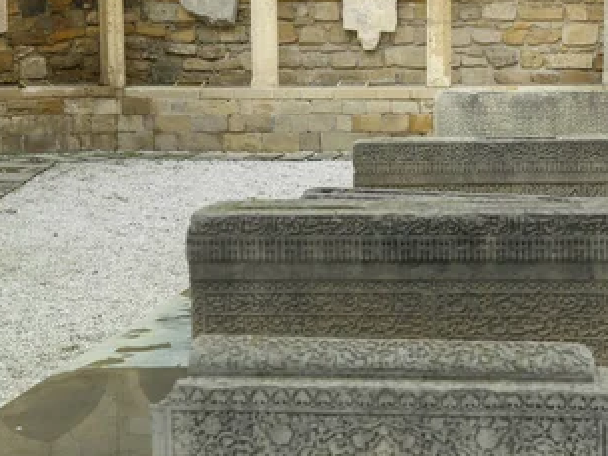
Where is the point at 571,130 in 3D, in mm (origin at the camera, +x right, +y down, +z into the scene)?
(1920, -702, 10283)

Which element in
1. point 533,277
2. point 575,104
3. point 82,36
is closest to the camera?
point 533,277

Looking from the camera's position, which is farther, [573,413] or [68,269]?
[68,269]

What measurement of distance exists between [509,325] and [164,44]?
12.0 metres

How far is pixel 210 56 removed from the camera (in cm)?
1566

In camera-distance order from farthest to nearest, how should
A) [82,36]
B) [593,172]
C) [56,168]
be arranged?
[82,36], [56,168], [593,172]

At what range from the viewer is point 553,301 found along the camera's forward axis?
408 centimetres

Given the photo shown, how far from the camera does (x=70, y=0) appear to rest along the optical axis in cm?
1555

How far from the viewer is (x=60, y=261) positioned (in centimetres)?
900

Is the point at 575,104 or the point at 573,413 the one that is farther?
the point at 575,104

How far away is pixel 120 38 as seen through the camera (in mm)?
14787

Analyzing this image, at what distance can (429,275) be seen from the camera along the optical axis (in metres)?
4.13

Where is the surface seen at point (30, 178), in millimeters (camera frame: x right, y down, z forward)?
(-2357, -432, 12577)

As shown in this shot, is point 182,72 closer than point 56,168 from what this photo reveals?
No

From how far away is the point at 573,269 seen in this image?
159 inches

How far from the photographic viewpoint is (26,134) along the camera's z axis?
14.4 m

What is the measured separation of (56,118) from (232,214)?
10.6 m

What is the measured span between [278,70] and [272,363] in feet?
37.4

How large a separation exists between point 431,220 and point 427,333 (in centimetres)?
33

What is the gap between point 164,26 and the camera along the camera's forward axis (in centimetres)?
1569

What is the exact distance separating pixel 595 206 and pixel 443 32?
10.1m

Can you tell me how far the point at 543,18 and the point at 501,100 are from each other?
4952mm

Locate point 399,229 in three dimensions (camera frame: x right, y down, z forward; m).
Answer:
(0.27, 0.01, 4.12)
